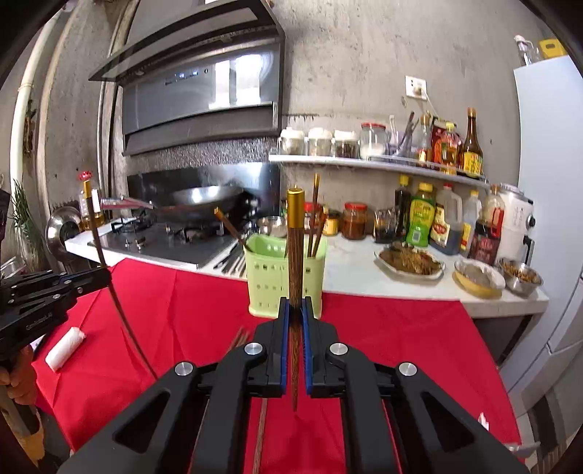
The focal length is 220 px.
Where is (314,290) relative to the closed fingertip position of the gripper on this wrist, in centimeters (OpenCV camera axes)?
(3.4, 3.6, 25.7)

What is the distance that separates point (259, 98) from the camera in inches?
27.32

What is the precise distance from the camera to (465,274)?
48.7 centimetres

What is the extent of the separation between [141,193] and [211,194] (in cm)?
54.0

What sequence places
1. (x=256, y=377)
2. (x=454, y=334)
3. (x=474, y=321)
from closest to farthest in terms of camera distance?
1. (x=256, y=377)
2. (x=454, y=334)
3. (x=474, y=321)

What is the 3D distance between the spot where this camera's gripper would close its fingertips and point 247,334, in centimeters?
27.4

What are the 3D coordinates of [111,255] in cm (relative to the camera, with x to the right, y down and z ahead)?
(-67.8, 2.3, 63.0)

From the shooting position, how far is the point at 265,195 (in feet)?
2.94

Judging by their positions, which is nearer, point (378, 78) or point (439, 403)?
point (439, 403)

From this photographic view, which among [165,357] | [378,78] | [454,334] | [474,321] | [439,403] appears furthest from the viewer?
[378,78]

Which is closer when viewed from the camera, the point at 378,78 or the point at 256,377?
the point at 256,377

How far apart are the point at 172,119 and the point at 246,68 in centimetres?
40.3

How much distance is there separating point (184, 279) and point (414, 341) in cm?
53.6

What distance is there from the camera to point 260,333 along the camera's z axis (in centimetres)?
9.1

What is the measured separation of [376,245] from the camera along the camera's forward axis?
2.517 ft

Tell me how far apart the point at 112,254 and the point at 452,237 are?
1254 mm

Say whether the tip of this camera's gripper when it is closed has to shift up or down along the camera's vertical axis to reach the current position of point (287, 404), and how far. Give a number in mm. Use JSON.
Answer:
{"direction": "down", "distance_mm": 171}

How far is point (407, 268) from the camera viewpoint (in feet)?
1.82

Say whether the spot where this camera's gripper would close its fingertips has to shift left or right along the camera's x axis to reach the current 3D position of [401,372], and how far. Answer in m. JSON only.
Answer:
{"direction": "right", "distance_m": 0.035}

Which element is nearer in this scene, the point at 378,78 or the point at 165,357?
the point at 165,357

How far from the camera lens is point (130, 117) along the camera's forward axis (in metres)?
0.80

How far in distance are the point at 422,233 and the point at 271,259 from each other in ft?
2.12

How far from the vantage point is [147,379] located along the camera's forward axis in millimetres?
248

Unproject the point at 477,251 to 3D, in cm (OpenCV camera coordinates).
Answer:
(62.2, 1.0, 57.6)

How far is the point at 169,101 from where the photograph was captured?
73.9 cm

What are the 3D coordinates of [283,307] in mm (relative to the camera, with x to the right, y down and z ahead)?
(-5, 29, 110)

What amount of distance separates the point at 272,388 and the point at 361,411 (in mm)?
30
